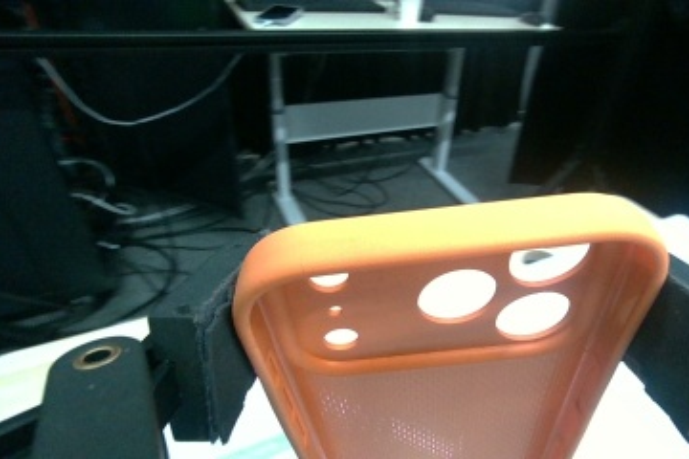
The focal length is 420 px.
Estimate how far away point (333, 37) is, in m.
0.78
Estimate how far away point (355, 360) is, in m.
0.09
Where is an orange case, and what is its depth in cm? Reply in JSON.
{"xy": [441, 358], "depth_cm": 9.0}
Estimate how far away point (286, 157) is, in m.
1.62
